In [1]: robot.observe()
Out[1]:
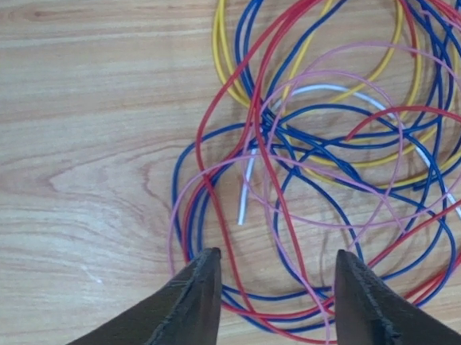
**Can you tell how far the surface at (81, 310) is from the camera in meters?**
0.237

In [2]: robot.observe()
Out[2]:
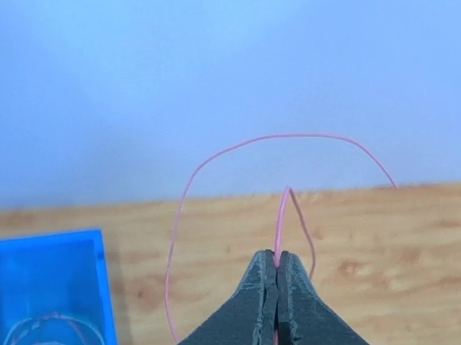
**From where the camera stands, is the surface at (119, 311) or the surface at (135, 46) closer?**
surface at (135, 46)

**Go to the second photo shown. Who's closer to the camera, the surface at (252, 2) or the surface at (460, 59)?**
surface at (252, 2)

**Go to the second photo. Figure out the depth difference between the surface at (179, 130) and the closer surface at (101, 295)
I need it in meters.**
0.113

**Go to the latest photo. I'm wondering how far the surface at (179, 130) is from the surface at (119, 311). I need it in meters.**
0.250

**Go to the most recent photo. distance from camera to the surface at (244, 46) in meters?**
0.601

